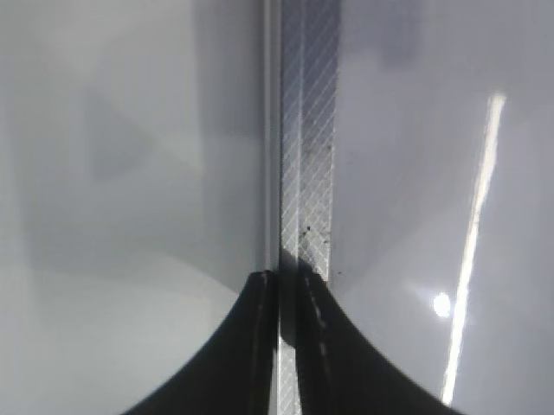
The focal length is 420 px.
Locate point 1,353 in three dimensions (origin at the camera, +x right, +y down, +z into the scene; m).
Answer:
(-0.072, 0.042, 0.113)

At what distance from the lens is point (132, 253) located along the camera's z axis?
11.5 centimetres

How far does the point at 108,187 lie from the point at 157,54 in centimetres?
3.5

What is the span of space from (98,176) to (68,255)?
2.2cm

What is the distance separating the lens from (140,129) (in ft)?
0.349

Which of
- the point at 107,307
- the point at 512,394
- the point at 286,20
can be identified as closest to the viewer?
the point at 286,20

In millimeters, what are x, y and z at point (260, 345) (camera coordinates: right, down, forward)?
(-3, 29, 83)

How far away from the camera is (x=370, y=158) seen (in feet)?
0.386

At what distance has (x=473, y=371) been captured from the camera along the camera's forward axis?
15.5 cm

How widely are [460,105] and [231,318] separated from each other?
3.30 inches

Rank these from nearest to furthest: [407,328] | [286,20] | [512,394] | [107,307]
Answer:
[286,20]
[107,307]
[407,328]
[512,394]

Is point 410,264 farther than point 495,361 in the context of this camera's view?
No

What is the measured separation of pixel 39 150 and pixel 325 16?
7.3 centimetres

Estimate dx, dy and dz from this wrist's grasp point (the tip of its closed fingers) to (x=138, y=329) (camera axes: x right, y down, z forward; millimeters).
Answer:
(-42, 7, 2)

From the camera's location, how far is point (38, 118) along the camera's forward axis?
99 millimetres

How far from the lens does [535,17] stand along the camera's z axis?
118mm

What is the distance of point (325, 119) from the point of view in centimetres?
10.5

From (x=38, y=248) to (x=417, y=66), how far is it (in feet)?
0.348

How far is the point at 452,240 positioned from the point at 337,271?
41 mm

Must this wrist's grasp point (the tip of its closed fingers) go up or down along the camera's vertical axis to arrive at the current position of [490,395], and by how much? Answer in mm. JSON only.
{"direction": "down", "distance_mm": 45}

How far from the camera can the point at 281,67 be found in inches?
3.81

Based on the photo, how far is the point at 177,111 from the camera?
108mm

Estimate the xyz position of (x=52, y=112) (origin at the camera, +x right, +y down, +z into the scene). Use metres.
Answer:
(-0.052, -0.019, 0.099)

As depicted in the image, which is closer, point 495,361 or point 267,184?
point 267,184

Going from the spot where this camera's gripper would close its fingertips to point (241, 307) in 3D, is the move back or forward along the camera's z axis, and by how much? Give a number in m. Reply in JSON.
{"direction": "back", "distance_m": 0.025}

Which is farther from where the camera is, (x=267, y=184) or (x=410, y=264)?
(x=410, y=264)

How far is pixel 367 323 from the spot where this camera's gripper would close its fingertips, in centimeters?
3.3
